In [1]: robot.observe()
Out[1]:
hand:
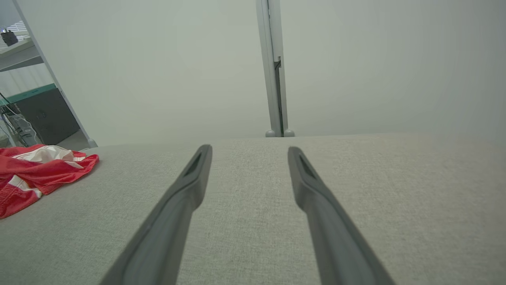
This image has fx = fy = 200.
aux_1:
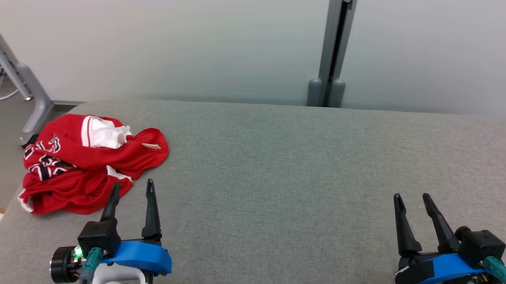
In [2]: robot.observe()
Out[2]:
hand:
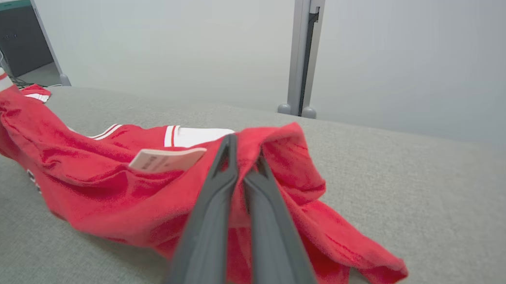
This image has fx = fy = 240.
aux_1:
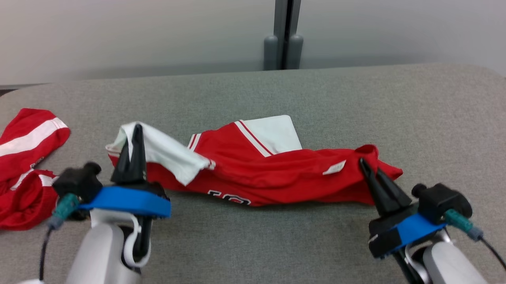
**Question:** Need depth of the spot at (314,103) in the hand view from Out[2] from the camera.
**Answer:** Looks like 26.0 inches.

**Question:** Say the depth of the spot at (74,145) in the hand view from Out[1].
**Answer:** 63.2 inches.

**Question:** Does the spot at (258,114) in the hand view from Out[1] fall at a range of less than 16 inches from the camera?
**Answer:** no

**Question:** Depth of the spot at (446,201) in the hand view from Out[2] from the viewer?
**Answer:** Maybe 9.6 inches.

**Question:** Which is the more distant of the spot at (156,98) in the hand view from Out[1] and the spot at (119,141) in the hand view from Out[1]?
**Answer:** That would be the spot at (119,141) in the hand view from Out[1].

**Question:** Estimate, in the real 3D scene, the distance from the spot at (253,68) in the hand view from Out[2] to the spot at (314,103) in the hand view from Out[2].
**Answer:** 7.7 inches

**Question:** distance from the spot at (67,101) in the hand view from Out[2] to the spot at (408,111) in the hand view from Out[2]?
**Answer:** Estimated: 30.0 inches.

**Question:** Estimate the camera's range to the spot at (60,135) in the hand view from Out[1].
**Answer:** Roughly 69.8 inches from the viewpoint.

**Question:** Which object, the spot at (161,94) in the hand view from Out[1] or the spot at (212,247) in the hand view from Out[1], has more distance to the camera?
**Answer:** The spot at (161,94) in the hand view from Out[1] is deeper.

